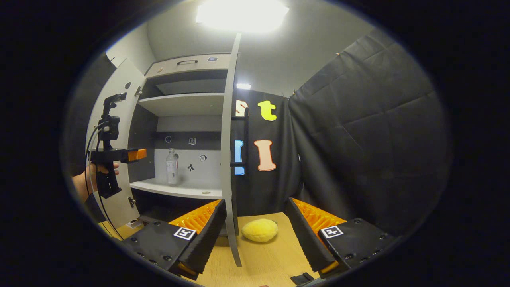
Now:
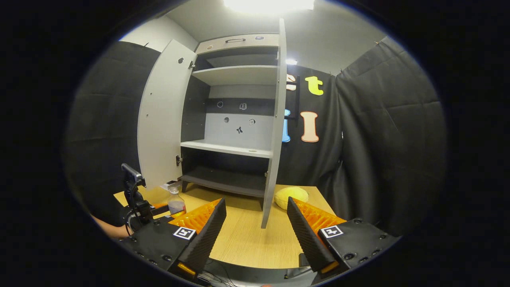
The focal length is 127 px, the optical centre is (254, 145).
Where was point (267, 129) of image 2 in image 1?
[220, 165]
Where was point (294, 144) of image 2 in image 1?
[251, 175]
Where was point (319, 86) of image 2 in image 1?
[272, 110]
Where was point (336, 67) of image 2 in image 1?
[288, 89]
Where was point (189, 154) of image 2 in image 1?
[140, 196]
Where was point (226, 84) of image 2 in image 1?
[174, 114]
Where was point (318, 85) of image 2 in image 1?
[271, 110]
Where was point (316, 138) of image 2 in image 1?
[273, 166]
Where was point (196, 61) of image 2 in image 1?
[144, 86]
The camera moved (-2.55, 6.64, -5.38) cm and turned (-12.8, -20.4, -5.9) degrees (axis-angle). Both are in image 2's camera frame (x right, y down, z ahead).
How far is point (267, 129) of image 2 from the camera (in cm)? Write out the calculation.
Same point in image 1: (220, 165)
Lens distortion: small
Corrected for the turn = (220, 165) rotated by (12.8, 20.4, 5.9) degrees = (266, 135)
Shift in y = 135 - 129 = 6 px, too small to triangulate
Estimated depth ≈ 81.0 cm
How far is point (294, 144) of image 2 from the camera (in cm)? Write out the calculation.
Same point in image 1: (251, 175)
Lens distortion: small
Corrected for the turn = (251, 175) rotated by (12.8, 20.4, 5.9) degrees = (296, 149)
Shift in y = 149 - 144 = 5 px, too small to triangulate
Estimated depth ≈ 102.4 cm
